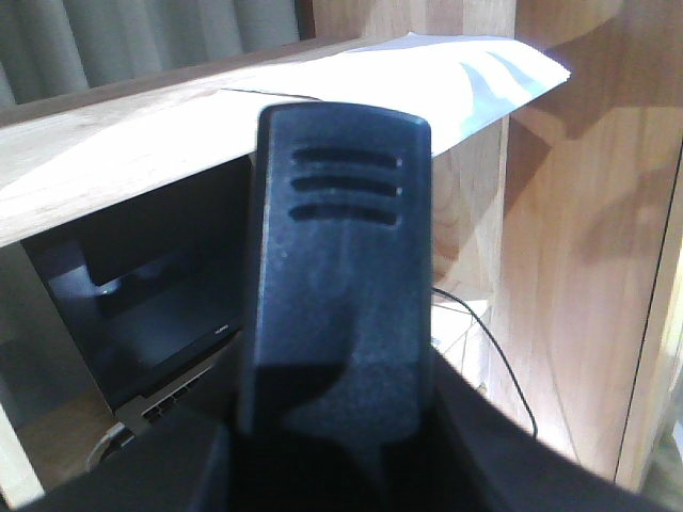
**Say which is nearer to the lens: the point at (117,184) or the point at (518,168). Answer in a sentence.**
Between the point at (117,184) and the point at (518,168), the one that comes first in depth is the point at (117,184).

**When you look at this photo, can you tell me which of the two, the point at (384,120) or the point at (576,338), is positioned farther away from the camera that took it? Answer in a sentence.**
From the camera's viewpoint, the farther of the point at (384,120) and the point at (576,338) is the point at (576,338).

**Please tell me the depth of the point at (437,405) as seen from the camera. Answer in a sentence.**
Along the camera's viewing axis, the point at (437,405) is 8.3cm out.

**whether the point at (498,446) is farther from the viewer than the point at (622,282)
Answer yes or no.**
No

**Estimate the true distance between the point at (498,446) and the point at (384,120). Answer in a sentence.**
The point at (498,446) and the point at (384,120) sit about 5.1cm from each other.

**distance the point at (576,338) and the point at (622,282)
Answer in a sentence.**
The point at (576,338) and the point at (622,282) sit about 12.8cm from each other.

